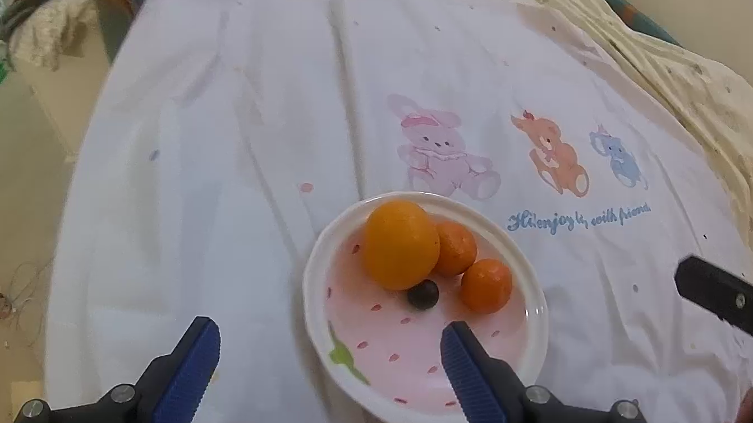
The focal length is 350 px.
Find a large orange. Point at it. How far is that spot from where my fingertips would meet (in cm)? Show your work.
Where the fingertips would meet: at (328, 323), depth ~ 13.1 cm
Large orange: at (400, 251), depth ~ 22.7 cm
Forward = object depth - fingertip depth = 22.7 - 13.1 = 9.6 cm
Right of the fingertips ~ 4.8 cm
Down from the fingertips ~ -2.3 cm
Distance = sqrt(forward**2 + right**2 + down**2) = sqrt(9.6**2 + 4.8**2 + (-2.3)**2) = 11.0 cm
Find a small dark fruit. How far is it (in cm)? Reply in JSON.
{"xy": [422, 297], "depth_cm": 25.2}
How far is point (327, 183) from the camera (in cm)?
30.2
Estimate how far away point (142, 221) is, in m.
0.23
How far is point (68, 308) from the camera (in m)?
0.22
